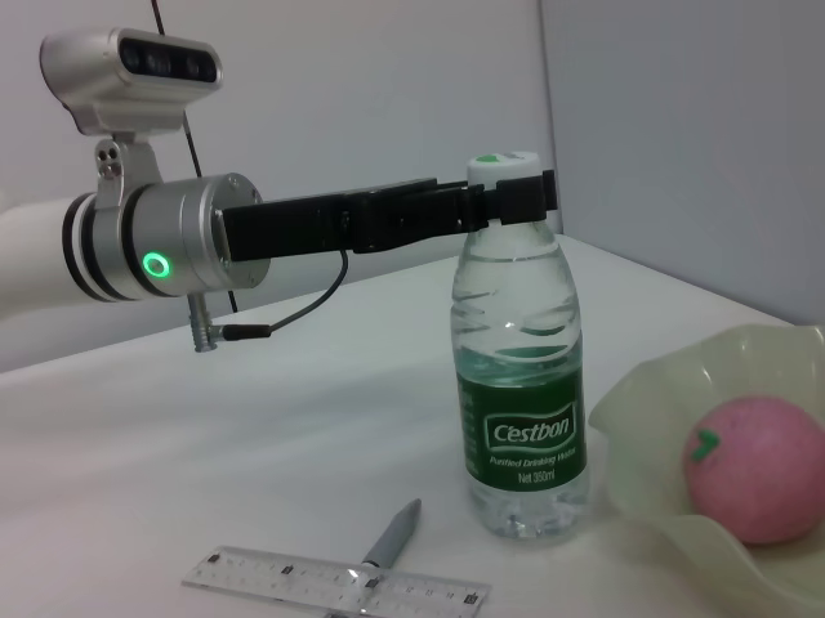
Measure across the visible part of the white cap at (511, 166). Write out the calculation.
Actual span ≈ 3.0 cm
Opposite edges: (468, 177), (539, 159)
Span in the image = √((539 − 468)² + (177 − 159)²) = 73 px
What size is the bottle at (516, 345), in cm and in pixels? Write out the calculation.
Actual span ≈ 15.1 cm
Opposite edges: (510, 226), (527, 537)
Span in the image = √((527 − 510)² + (537 − 226)²) = 311 px
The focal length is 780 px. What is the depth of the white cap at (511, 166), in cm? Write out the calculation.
Depth = focal length × actual span ÷ span in the image = 780 × 3.0 ÷ 73 = 32.1 cm
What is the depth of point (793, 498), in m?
0.330
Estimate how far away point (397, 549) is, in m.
0.382
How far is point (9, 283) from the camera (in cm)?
38.1
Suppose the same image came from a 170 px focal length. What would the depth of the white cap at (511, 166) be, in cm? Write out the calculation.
Depth = focal length × actual span ÷ span in the image = 170 × 3.0 ÷ 73 = 7.0 cm
